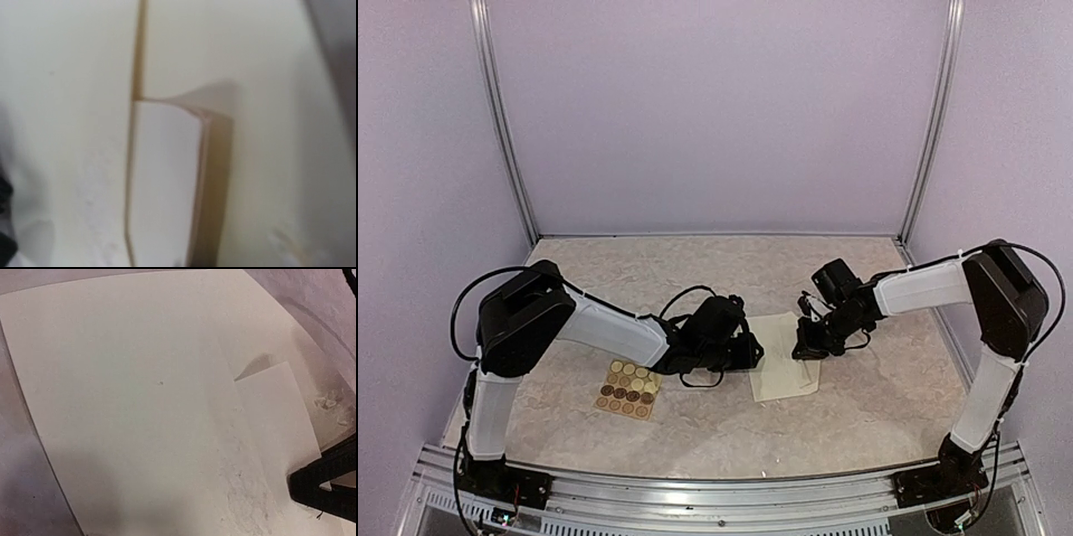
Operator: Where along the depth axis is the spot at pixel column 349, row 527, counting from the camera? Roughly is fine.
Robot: Depth: 17 centimetres.
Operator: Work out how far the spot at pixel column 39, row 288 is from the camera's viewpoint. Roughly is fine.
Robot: About 11 centimetres.
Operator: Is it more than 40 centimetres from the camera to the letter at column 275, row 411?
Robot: no
